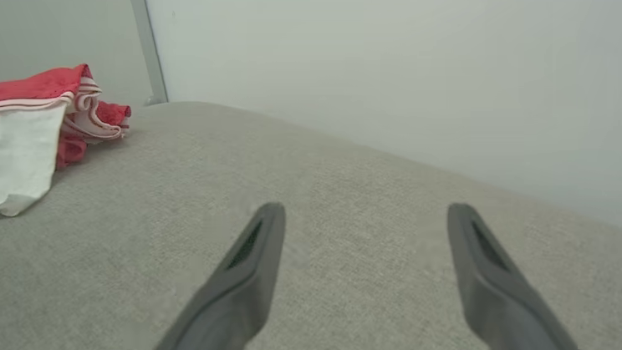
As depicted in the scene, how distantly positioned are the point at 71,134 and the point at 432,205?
36.1 cm

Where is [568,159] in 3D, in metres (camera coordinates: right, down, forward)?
(0.304, -0.019, 0.450)

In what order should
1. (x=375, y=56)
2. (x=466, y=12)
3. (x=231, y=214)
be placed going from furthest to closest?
(x=375, y=56), (x=466, y=12), (x=231, y=214)

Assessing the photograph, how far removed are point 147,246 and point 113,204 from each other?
75 millimetres

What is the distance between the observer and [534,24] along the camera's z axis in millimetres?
428

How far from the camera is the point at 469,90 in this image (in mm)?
506

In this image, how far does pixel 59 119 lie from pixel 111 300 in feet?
0.718

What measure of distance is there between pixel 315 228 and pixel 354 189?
0.072 meters

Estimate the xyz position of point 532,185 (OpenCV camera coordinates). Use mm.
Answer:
(281, 13, 490)

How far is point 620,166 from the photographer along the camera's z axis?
41.3cm

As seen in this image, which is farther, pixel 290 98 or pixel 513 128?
pixel 290 98

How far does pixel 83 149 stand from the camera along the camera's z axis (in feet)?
1.370

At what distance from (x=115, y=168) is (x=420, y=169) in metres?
0.292

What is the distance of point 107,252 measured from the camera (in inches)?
11.34

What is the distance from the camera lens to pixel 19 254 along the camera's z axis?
0.294 m

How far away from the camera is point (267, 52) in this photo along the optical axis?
0.739 m

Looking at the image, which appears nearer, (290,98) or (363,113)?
(363,113)

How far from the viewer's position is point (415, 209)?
322mm

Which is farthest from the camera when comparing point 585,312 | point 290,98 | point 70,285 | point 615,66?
point 290,98

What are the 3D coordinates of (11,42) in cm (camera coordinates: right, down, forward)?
(-55.3, -24.6, 82.1)

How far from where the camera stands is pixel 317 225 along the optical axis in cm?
30.1

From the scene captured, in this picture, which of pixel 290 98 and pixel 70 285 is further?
pixel 290 98

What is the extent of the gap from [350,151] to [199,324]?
38.2cm
